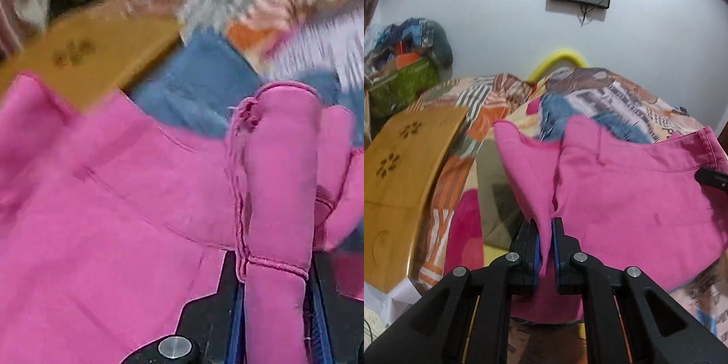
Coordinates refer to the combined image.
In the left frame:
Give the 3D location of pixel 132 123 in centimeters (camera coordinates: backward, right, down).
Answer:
(-23.8, -2.9, -3.3)

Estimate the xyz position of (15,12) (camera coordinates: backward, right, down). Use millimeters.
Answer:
(-1406, -649, -608)

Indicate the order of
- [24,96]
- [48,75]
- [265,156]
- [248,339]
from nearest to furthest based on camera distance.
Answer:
[248,339], [265,156], [24,96], [48,75]

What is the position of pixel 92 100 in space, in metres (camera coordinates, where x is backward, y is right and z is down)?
(-0.543, -0.120, -0.105)

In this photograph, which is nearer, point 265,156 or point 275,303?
point 275,303

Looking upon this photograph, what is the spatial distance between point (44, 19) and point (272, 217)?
155.3 centimetres

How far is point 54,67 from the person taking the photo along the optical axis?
647 mm

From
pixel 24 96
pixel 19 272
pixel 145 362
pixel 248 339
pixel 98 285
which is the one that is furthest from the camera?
pixel 24 96

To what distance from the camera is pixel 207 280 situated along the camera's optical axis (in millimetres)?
163

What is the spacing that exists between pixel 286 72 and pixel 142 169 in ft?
0.74

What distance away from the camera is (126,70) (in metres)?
0.57

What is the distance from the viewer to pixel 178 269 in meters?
0.17

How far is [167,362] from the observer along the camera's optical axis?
0.08 metres

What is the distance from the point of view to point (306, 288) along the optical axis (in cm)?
10.5

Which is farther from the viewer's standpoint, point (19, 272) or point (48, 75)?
point (48, 75)

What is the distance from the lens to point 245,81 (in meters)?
0.28

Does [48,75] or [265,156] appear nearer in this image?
[265,156]

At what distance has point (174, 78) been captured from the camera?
278 mm

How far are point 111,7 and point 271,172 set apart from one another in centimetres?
79.9

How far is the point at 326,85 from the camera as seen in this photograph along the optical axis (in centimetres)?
25.6

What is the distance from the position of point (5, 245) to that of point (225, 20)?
1.957 feet

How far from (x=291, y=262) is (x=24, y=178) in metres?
0.18

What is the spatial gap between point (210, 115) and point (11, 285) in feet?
0.49
